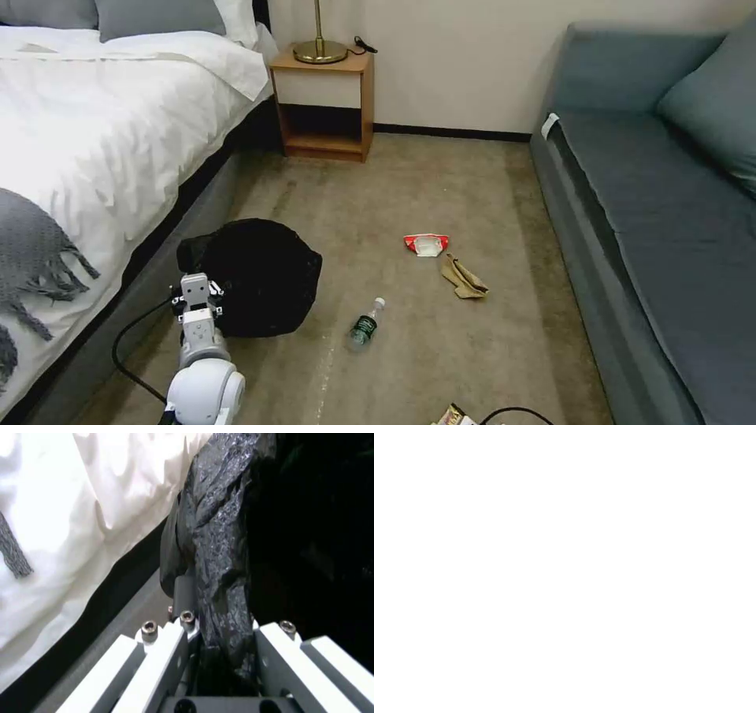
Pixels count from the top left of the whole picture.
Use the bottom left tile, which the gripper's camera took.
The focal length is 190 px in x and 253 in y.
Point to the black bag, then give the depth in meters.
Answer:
(218, 561), 0.092 meters

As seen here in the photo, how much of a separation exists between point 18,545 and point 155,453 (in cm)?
23.9

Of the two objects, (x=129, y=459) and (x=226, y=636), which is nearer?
(x=226, y=636)

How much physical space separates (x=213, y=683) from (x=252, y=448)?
0.095m

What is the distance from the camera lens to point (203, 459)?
11.1cm

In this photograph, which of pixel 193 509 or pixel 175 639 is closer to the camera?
pixel 175 639

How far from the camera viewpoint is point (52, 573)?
0.726 ft

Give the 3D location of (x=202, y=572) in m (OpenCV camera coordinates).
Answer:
(0.008, 0.000, 0.096)

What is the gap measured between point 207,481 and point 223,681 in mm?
78

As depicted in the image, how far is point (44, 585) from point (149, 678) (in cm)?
21.1

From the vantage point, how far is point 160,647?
7.9 centimetres

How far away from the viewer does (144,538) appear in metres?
0.395

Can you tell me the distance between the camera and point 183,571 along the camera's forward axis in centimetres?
13.2

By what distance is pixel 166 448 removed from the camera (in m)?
0.370

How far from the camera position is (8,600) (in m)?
0.189

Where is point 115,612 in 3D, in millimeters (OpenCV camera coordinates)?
(-136, 57, 365)

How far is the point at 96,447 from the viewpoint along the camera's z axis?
0.258m

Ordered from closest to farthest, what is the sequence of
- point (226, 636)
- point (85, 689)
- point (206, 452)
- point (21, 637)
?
point (85, 689) < point (226, 636) < point (206, 452) < point (21, 637)
